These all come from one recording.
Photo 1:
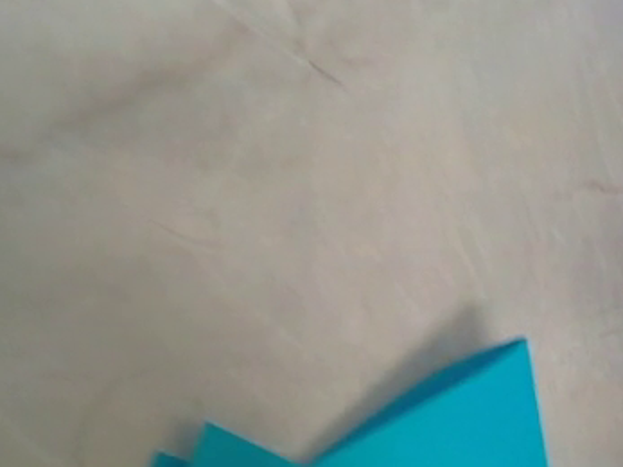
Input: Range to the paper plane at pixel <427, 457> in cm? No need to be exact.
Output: about 10 cm
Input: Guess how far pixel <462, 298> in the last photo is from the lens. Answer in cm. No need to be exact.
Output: about 12 cm
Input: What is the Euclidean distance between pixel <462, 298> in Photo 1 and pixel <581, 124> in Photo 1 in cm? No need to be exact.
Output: about 5 cm
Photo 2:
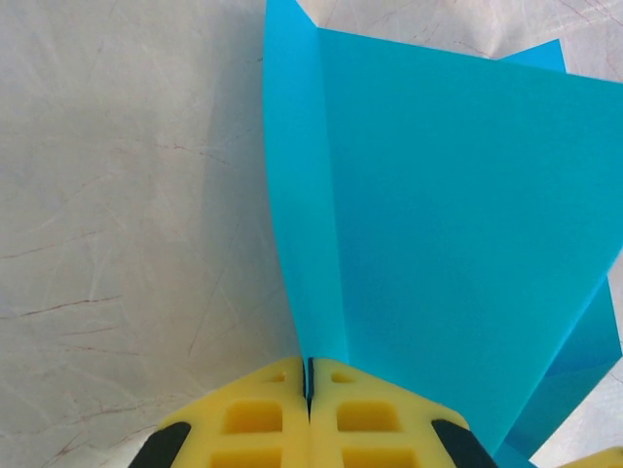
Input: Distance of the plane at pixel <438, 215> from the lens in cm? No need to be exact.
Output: about 10 cm
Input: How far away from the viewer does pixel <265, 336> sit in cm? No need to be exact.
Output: about 10 cm
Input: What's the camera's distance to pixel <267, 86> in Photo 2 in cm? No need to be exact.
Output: about 9 cm
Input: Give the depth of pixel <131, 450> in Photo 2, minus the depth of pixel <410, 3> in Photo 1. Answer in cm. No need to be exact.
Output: -3 cm
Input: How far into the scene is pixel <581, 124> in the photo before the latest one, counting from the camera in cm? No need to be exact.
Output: about 15 cm
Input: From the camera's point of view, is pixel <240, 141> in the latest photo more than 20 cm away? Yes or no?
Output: no
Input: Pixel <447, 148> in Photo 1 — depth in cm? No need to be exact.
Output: about 12 cm
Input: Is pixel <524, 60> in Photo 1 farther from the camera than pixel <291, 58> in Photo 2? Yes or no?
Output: yes
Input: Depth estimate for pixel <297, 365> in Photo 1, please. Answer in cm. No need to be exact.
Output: about 9 cm
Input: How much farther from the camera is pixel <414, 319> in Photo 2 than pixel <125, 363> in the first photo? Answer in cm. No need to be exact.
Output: 3 cm
